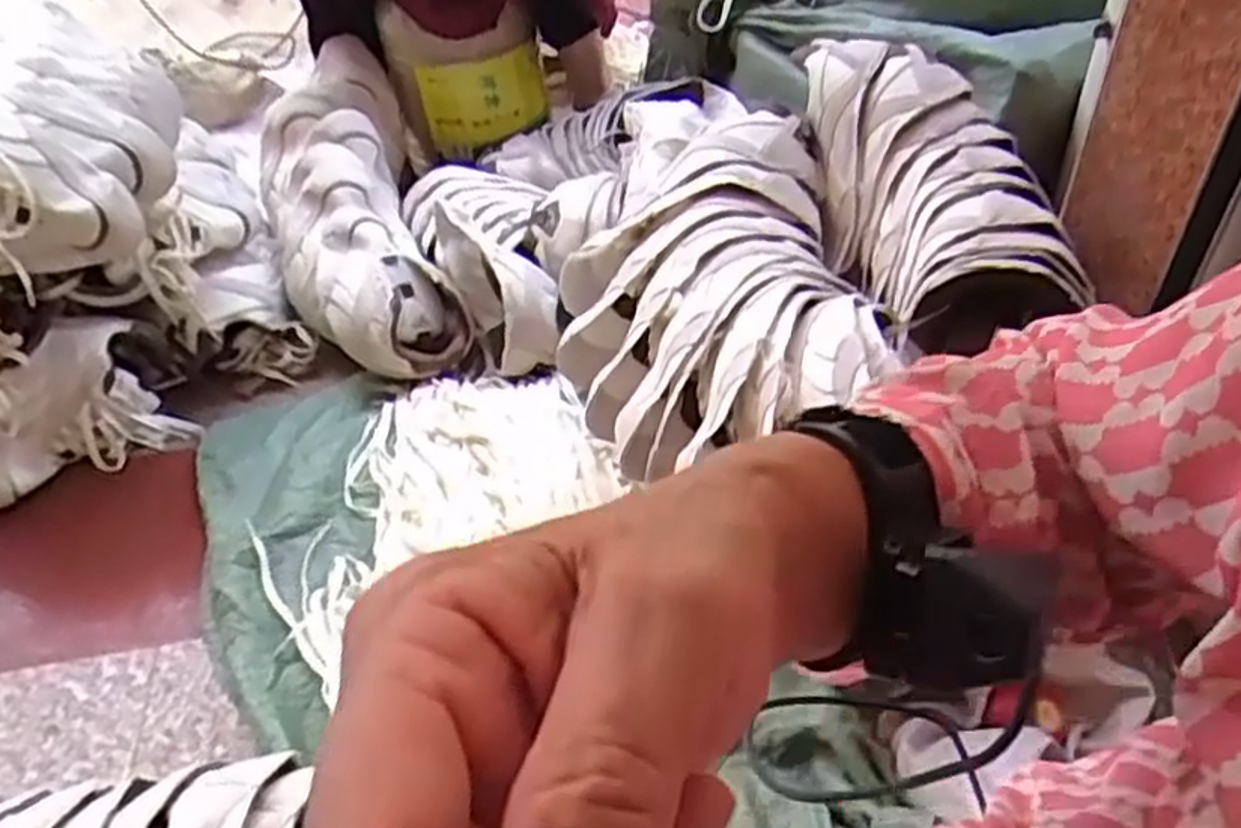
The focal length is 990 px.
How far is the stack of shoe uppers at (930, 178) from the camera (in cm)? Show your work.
Edge pixels: (818, 40), (977, 353)
True span ~ 32.5 cm
Span in pixels = sqrt((977 - 818)**2 + (353 - 40)**2) = 351 px
Distance = focal length * true span / span in pixels = 990 * 32.5 / 351 = 91.7 cm
